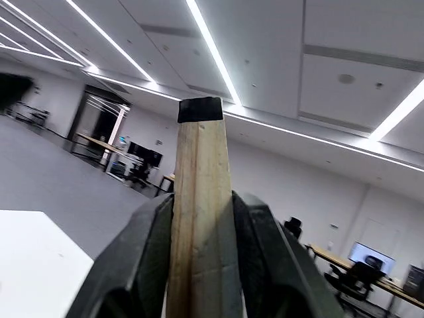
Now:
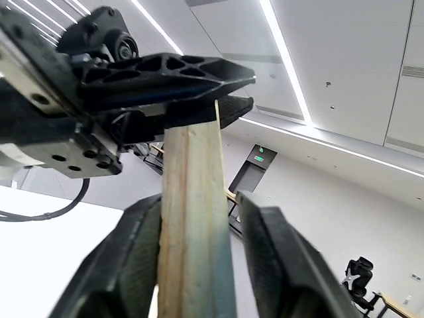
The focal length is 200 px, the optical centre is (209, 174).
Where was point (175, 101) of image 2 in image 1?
moved
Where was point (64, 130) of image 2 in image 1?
moved
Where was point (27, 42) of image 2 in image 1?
moved
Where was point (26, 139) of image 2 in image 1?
moved
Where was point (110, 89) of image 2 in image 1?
moved
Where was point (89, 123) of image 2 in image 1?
moved
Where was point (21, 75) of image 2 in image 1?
out of view
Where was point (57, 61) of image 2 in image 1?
moved
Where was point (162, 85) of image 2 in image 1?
moved
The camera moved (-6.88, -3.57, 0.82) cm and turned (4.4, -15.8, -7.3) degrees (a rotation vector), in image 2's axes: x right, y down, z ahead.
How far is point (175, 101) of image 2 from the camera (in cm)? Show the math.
In image 1: it moved, so can't triangulate
Depth by eye ≈ 9.6 cm
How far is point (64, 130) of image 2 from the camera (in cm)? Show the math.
In image 1: it moved, so can't triangulate
Depth by eye ≈ 9.0 cm
